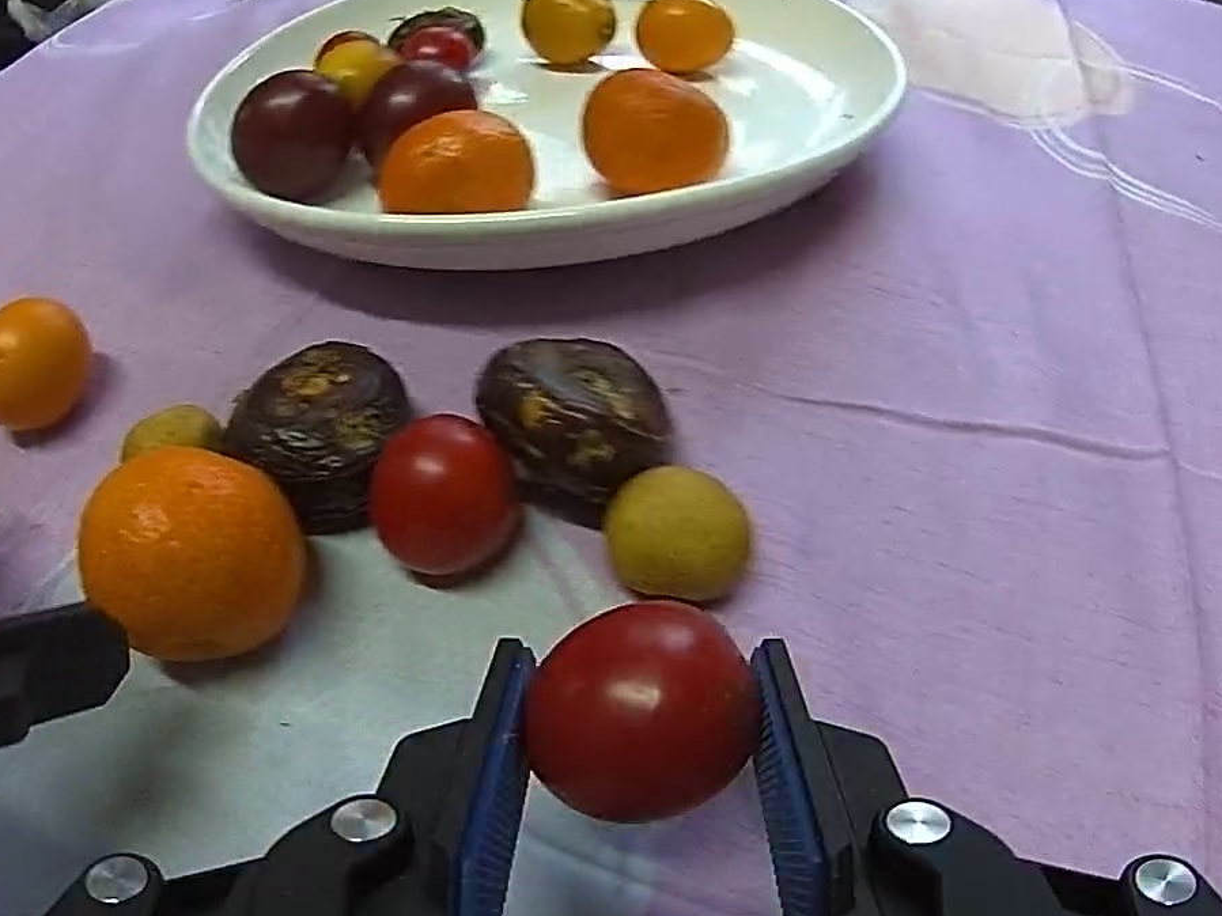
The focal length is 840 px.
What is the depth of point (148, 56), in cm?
36.9
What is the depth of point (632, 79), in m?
0.22
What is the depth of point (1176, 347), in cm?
21.0
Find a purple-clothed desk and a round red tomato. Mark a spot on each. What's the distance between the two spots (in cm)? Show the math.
Purple-clothed desk: at (1184, 548), depth ≈ 16.6 cm
Round red tomato: at (640, 714), depth ≈ 9.9 cm
Gap across the image ≈ 12.7 cm
Depth gap = 16.6 − 9.9 = 6.7 cm
Total distance = √(gap across the image² + depth gap²) = √(12.7² + 6.7²) = 14.4 cm
